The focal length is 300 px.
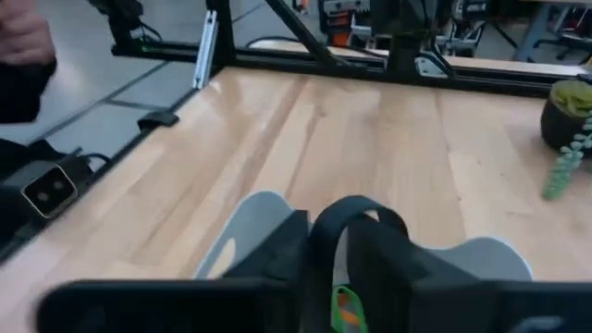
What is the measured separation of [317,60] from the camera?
23.26 inches

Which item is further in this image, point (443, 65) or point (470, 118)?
point (443, 65)

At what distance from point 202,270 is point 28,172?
0.231 m

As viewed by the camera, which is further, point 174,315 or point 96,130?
point 96,130

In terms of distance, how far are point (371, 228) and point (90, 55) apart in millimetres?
3633

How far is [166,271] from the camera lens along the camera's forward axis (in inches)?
10.38

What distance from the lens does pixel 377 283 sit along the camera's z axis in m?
0.072

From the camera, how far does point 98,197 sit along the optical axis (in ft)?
1.089

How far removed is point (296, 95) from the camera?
1.713 feet

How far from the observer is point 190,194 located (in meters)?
0.336

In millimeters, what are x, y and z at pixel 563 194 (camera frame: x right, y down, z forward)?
(303, 31, 339)

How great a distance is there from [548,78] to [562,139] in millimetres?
233

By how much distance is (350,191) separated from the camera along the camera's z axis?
34.2 centimetres

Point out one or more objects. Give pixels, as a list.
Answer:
- dark rubber band (360, 215)

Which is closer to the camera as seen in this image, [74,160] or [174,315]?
[174,315]

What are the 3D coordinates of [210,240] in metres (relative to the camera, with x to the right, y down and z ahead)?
(-0.084, 0.070, 0.289)

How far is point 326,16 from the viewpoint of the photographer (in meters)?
0.346

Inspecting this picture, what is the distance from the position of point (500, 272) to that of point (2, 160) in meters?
0.806
